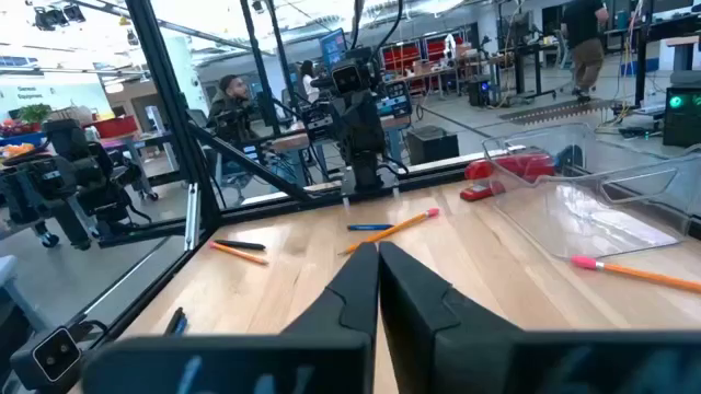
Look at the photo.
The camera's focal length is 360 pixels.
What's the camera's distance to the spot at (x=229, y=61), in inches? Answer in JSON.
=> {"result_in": 173.4}
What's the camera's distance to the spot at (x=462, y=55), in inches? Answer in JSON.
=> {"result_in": 194.1}
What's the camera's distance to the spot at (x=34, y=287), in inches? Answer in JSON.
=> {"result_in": 106.9}
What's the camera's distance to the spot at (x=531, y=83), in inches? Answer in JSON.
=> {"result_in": 200.9}
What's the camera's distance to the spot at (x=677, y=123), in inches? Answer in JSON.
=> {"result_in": 119.5}
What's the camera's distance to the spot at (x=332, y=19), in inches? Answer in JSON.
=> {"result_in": 156.6}
